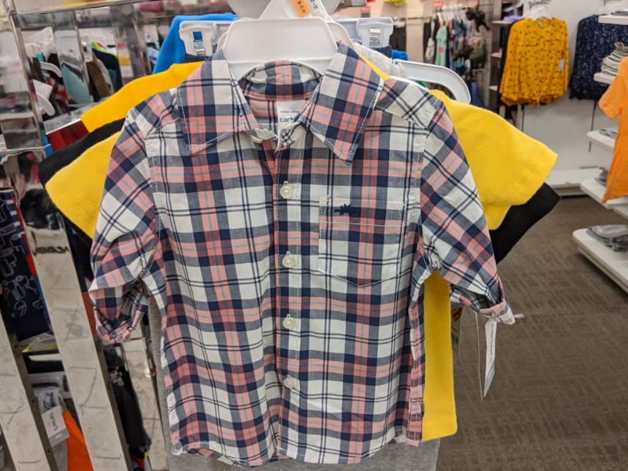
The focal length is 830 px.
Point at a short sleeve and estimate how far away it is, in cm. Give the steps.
Location: (123, 239)
Opposite edges: (115, 341), (132, 121)
Apparent size = sqrt((132 - 115)^2 + (341 - 121)^2) = 221 px
Real size ≈ 15.5 cm
Depth = focal length * real size / apparent size = 830 * 15.5 / 221 = 58.2 cm
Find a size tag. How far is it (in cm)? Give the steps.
Location: (490, 353)
Opposite edges: (485, 397), (493, 318)
Apparent size = sqrt((493 - 485)^2 + (397 - 318)^2) = 79 px
Real size ≈ 6.0 cm
Depth = focal length * real size / apparent size = 830 * 6.0 / 79 = 63.0 cm
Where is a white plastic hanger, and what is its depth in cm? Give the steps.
Location: (438, 78)
Opposite edges: (395, 60), (470, 94)
Apparent size = sqrt((470 - 395)^2 + (94 - 60)^2) = 82 px
Real size ≈ 6.7 cm
Depth = focal length * real size / apparent size = 830 * 6.7 / 82 = 67.8 cm
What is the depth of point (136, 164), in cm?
58.0
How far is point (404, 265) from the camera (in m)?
0.61
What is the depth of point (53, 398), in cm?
81.4
